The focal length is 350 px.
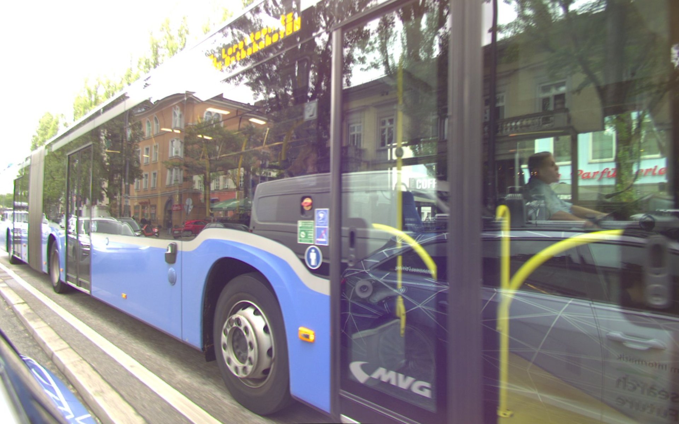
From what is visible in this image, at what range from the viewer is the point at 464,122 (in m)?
1.56

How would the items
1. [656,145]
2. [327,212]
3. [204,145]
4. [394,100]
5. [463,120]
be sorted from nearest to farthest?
1. [656,145]
2. [463,120]
3. [394,100]
4. [327,212]
5. [204,145]

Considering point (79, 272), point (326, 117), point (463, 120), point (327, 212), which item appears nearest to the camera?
point (463, 120)

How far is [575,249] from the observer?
6.39ft

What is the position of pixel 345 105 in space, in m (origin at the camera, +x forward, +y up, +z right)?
(1.90, 0.55, 0.06)

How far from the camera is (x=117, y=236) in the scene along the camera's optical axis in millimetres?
4116

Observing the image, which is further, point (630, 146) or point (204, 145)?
point (204, 145)

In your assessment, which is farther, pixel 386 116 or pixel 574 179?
pixel 386 116

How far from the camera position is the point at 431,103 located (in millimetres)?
1508

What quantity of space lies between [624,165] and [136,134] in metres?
4.12

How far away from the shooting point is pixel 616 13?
3.87 ft

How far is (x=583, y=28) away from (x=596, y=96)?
25cm

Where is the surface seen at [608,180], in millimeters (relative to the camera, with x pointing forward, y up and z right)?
(1061, 88, 825)

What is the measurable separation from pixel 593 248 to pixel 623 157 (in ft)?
3.12

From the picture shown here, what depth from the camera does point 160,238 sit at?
128 inches

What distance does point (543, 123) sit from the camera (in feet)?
11.1

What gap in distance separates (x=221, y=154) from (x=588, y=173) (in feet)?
16.8

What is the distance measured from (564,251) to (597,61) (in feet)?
3.88

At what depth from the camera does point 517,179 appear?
304cm

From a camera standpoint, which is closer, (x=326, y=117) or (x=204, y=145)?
(x=326, y=117)

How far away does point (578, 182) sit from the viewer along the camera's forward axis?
3.66 feet

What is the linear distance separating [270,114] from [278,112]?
5 centimetres

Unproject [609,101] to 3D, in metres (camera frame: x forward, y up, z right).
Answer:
(1.14, 0.34, 0.89)
